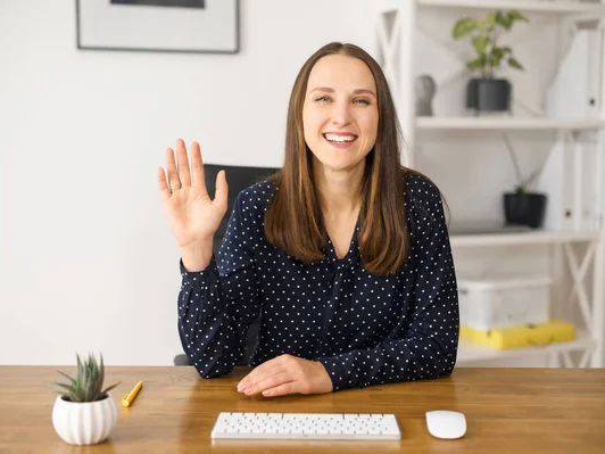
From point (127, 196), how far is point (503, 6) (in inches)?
53.1

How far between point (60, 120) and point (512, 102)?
158cm

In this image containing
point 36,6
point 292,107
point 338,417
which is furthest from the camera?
point 36,6

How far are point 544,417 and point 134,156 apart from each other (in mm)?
1754

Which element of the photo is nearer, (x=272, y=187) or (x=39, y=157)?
(x=272, y=187)

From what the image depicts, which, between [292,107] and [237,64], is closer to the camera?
[292,107]

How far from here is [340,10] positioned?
2.79 metres

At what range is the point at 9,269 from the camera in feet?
8.73

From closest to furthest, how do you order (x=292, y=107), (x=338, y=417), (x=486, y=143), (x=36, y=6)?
(x=338, y=417)
(x=292, y=107)
(x=36, y=6)
(x=486, y=143)

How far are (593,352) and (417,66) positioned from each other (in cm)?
117

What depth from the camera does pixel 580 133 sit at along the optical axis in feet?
9.76

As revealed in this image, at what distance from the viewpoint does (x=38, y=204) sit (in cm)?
266

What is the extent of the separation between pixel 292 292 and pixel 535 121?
1.37 metres

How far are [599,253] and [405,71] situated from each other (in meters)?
0.96

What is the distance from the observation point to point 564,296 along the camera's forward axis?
3219mm

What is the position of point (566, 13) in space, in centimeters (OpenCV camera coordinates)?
(95, -77, 300)

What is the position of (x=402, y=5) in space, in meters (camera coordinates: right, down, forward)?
(0.31, -0.68, 2.58)

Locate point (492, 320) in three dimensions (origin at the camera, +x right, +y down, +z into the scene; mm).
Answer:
(626, 306, 2733)

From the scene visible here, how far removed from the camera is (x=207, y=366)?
1.52 meters

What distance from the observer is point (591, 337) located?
2902 mm

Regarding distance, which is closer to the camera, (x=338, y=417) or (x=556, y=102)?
(x=338, y=417)

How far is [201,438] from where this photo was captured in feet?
3.90

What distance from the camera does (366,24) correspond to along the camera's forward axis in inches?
110
